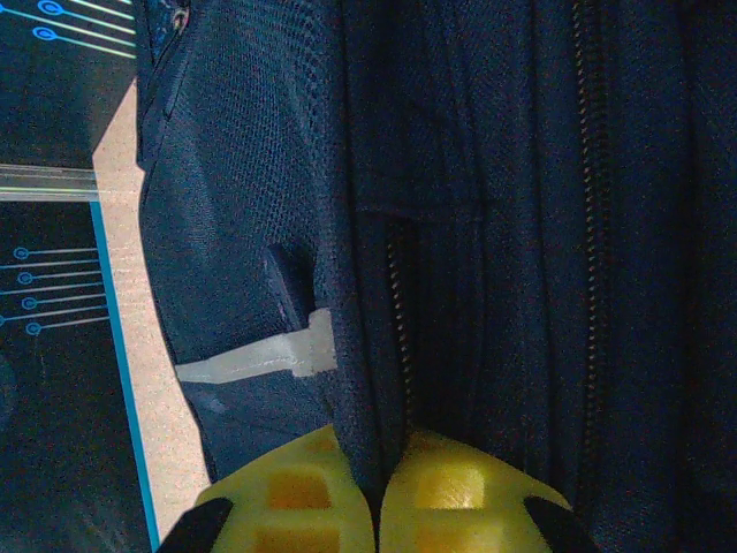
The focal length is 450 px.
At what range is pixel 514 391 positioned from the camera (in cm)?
9.1

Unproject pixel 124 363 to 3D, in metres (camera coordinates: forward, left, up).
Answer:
(0.679, 0.372, -0.125)

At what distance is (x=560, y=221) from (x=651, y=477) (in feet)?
0.188

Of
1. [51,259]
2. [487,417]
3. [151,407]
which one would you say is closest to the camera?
[487,417]

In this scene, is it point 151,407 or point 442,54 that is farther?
point 151,407

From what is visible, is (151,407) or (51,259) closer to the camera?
(151,407)

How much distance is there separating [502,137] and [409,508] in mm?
67

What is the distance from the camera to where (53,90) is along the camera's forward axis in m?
0.486

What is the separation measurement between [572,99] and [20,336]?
760 mm

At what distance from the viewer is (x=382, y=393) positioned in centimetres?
7.4

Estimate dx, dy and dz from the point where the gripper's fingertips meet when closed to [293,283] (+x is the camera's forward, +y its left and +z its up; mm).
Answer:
(5, 18, 34)

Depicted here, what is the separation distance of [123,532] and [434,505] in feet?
2.528

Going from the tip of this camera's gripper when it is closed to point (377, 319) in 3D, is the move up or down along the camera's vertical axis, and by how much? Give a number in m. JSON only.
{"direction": "up", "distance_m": 0.028}

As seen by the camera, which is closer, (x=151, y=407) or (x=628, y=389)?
(x=628, y=389)

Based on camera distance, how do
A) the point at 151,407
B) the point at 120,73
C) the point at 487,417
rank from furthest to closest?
the point at 151,407, the point at 120,73, the point at 487,417

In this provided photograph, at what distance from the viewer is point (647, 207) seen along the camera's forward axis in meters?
0.086

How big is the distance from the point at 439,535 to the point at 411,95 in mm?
73

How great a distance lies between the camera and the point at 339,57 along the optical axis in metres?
0.072

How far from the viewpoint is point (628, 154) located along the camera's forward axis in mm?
84

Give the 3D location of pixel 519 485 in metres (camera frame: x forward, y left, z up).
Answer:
(0.065, -0.022, -0.030)

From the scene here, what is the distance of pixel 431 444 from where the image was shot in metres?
0.079

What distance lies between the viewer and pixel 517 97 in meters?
0.084

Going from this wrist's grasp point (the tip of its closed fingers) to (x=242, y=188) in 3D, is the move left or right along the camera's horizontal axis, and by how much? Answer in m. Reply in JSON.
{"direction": "left", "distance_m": 0.033}

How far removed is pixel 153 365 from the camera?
545 millimetres

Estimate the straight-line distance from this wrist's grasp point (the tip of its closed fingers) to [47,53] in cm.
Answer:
52.6

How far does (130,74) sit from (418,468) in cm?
55.5

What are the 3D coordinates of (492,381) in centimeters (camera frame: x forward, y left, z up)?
(9.3, -2.5, -2.1)
